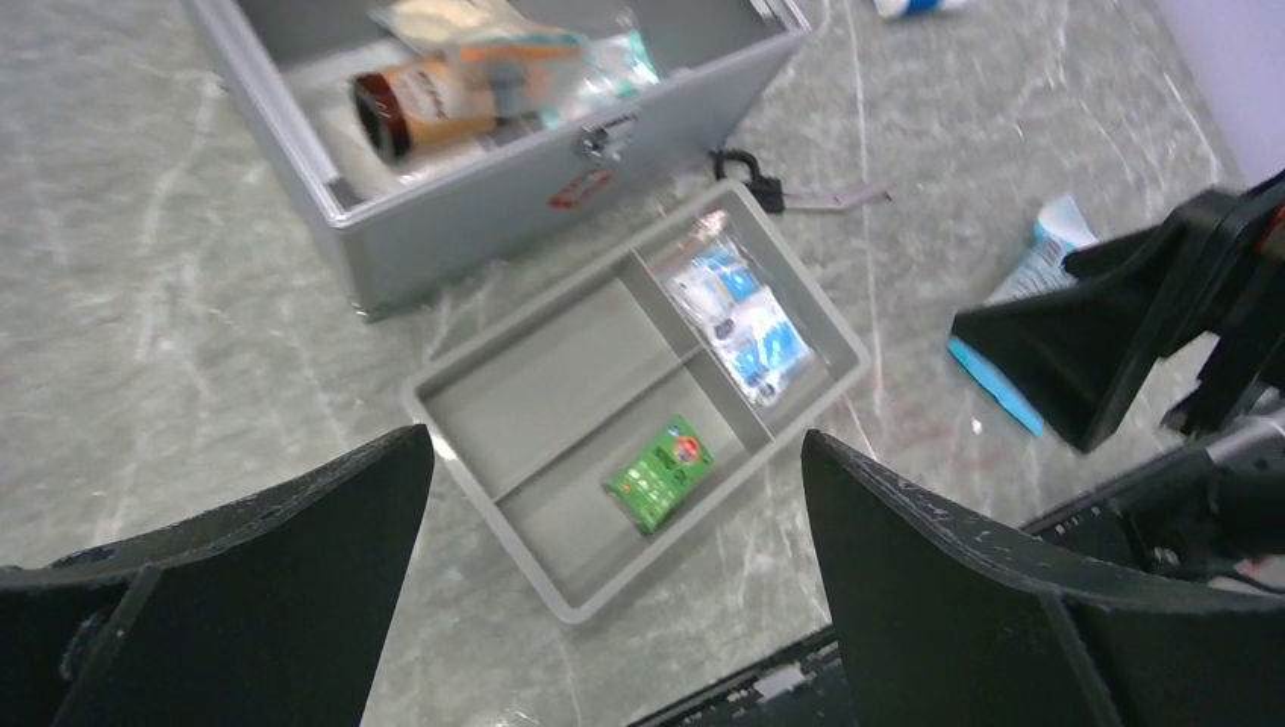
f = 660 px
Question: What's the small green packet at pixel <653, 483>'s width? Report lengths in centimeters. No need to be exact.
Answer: 3

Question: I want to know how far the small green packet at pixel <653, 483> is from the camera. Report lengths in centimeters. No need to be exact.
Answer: 35

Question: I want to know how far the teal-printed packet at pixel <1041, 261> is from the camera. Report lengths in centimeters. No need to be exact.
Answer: 48

